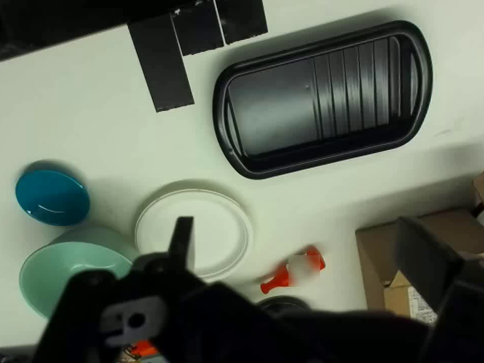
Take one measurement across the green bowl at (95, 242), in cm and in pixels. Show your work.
Actual size ≈ 15.1 cm
Edge pixels: (22, 293), (123, 239)
Size in pixels = √((123 - 22)² + (293 - 239)²) = 115 px
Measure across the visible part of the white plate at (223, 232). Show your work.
Actual size ≈ 16.8 cm
Edge pixels: (145, 208), (248, 251)
Size in pixels = √((248 - 145)² + (251 - 208)²) = 112 px
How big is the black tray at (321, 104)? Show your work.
Actual size ≈ 25.6 cm
Edge pixels: (215, 132), (431, 74)
Size in pixels = √((431 - 215)² + (132 - 74)²) = 224 px
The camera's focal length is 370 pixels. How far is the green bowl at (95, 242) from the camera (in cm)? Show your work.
Distance from the camera = focal length · actual size / size in pixels = 370 · 15.1 / 115 = 48.6 cm
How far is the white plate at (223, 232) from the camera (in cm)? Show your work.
Distance from the camera = focal length · actual size / size in pixels = 370 · 16.8 / 112 = 55.5 cm
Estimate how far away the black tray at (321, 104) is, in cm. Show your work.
Distance from the camera = focal length · actual size / size in pixels = 370 · 25.6 / 224 = 42.3 cm
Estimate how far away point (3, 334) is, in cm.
66.8
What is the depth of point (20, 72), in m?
0.434
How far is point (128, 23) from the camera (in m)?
0.412
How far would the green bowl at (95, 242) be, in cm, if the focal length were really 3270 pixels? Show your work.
Distance from the camera = focal length · actual size / size in pixels = 3270 · 15.1 / 115 = 429.4 cm
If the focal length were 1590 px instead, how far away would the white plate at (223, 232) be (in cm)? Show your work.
Distance from the camera = focal length · actual size / size in pixels = 1590 · 16.8 / 112 = 238.5 cm
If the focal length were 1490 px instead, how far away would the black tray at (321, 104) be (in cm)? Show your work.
Distance from the camera = focal length · actual size / size in pixels = 1490 · 25.6 / 224 = 170.3 cm
